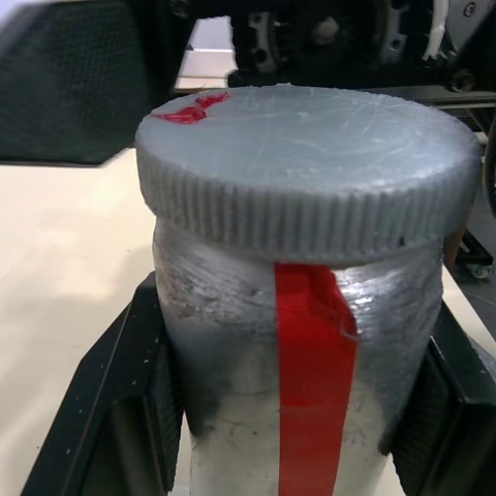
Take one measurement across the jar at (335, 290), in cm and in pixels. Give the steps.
Physical size ≈ 4.3 cm
Endpoints: (157, 290), (440, 290)
Apparent size = 440 − 157 = 283 px
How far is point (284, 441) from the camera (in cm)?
6.3
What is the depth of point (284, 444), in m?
0.064
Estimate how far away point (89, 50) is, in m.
0.070
